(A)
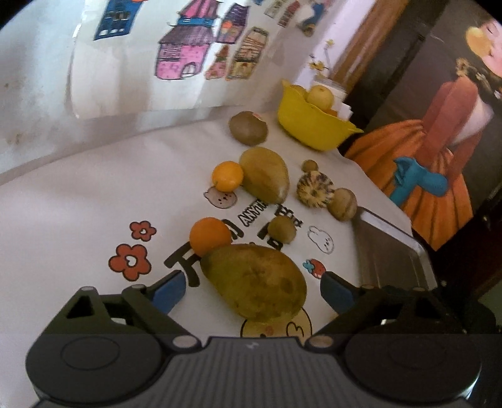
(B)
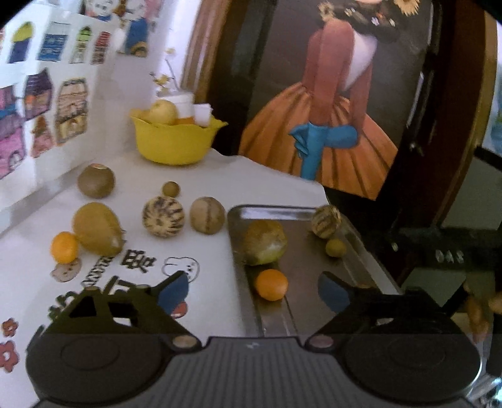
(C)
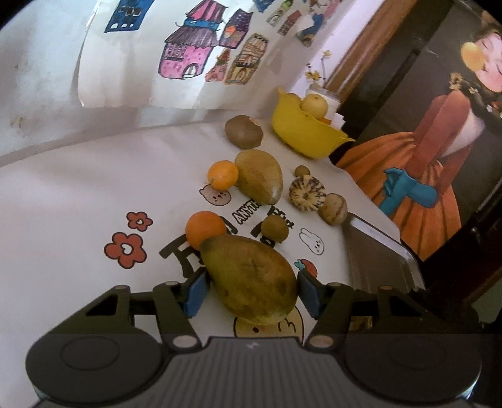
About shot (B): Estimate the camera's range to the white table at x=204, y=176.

18.3in

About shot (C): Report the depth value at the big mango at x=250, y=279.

5.2in

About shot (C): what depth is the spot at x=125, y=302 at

3.0in

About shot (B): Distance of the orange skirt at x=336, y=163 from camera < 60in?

yes

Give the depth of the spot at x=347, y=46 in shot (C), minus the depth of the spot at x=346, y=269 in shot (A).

8.4in

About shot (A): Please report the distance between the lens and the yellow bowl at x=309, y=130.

18.0in

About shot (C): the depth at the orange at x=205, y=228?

6.9in

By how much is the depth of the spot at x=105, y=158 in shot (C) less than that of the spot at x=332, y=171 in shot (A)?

11.3in

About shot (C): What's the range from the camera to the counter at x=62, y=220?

5.1in

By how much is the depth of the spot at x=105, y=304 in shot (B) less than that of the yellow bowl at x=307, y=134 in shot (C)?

15.4in

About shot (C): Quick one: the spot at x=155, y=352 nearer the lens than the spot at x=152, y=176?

yes

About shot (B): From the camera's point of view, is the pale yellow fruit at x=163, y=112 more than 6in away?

yes

